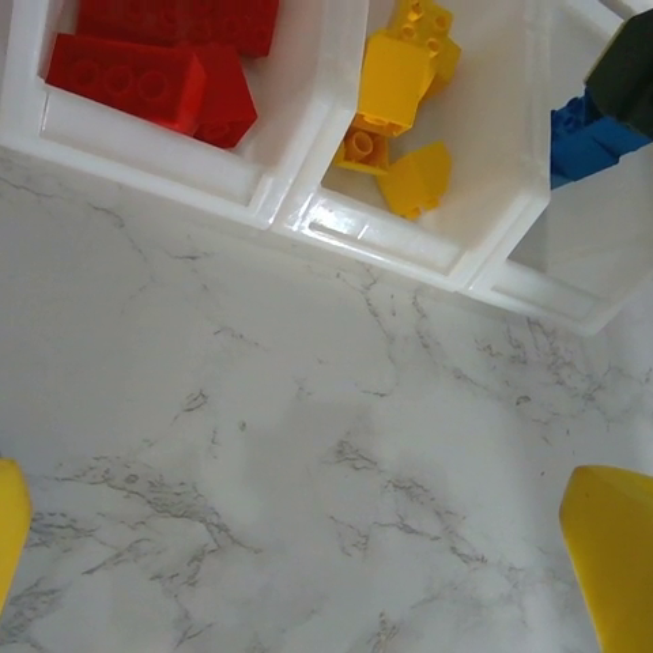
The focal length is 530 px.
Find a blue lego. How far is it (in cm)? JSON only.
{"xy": [577, 136], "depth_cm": 33.0}
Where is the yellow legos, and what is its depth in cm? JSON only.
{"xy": [393, 89], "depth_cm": 26.4}
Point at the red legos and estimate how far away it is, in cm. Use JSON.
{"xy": [148, 75], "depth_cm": 22.0}
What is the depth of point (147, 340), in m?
0.25
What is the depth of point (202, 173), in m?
0.23
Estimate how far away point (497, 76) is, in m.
0.31
